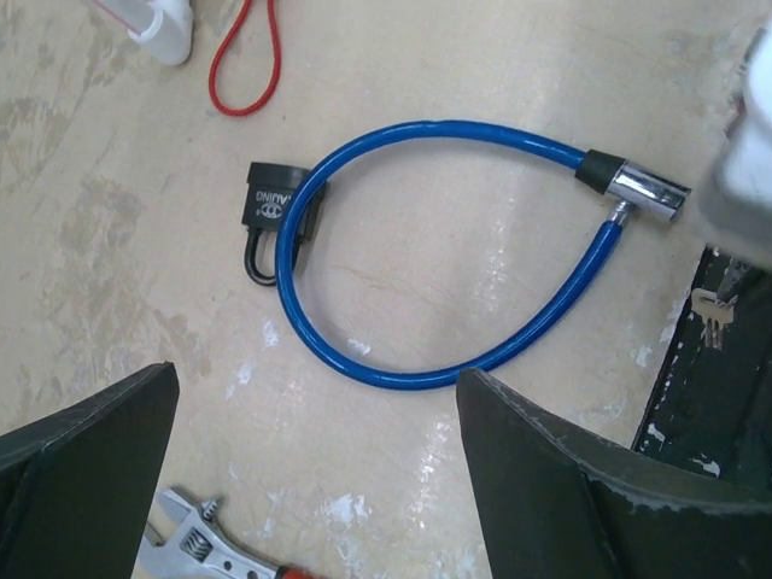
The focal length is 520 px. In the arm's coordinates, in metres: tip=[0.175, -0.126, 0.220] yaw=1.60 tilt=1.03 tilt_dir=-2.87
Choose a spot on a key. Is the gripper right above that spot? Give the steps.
Key: at (715, 313)
Going straight down, the gripper lands at: (441, 372)
Offset right in the picture ≈ 0.155 m
Offset up in the picture ≈ 0.034 m
Picture right, in the arm's axes = (cos(yaw), sin(yaw)) = (cos(1.60), sin(1.60)) = (-0.029, 1.000)
Picture up, in the arm's axes = (-sin(yaw), cos(yaw)) = (-1.000, -0.029)
Move = offset right * picture right + offset up * picture up = 0.155 * (-0.029, 1.000) + 0.034 * (-1.000, -0.029) = (-0.038, 0.154) m
New position = tip + move = (0.175, -0.126) + (-0.038, 0.154) = (0.137, 0.028) m
Length of the move = sqrt((-0.038)^2 + 0.154^2) = 0.159 m
Lined up (within 0.02 m)? 0.159 >= 0.02, so no
